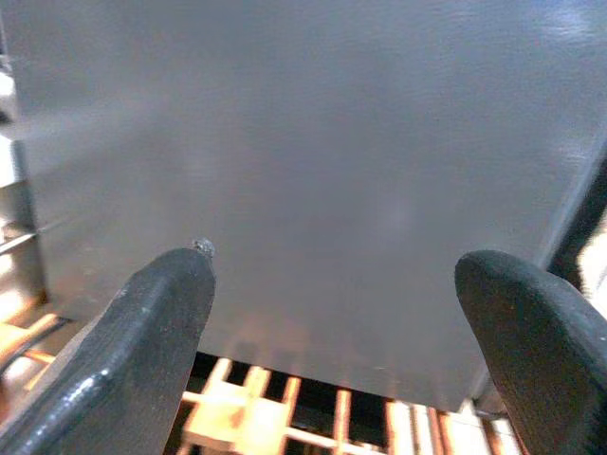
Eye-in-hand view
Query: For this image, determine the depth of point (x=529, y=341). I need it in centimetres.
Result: ~7.2 cm
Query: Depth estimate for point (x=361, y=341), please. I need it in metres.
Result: ~0.337 m
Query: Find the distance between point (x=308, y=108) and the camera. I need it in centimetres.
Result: ~26.6 cm
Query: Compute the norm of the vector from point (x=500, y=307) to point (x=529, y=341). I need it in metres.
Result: ~0.011 m
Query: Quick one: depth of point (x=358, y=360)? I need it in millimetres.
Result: ~347 mm
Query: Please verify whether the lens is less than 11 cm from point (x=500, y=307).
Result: yes
